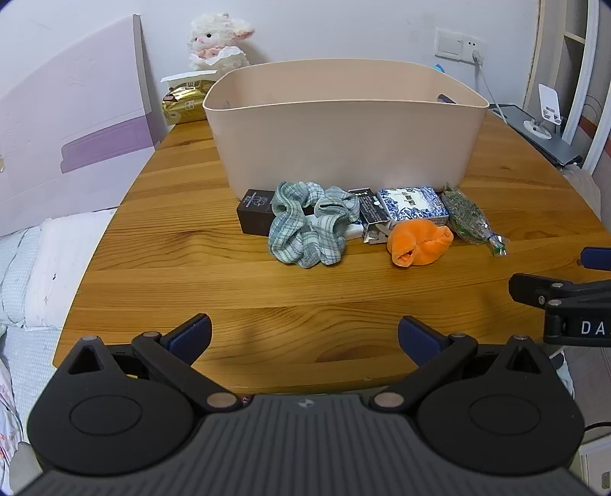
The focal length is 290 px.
Is point (308, 194) less than 20 cm away from where the picture was taken? True or false?

False

Depth check: which is nearer the camera, point (367, 75) or the beige plastic bin at pixel (344, 145)?

The beige plastic bin at pixel (344, 145)

is the soft plaid scrunchie at pixel (306, 225) further away than 10 cm from cam
True or false?

True

Give me the depth of point (203, 246).

About 27.5 cm

Tell me if point (165, 100) is beyond 70 cm from the camera. True or false?

False

How far does the camera sit from point (448, 28)?

About 54.4 cm

What's the camera's distance to point (229, 318)?

About 21.9 cm

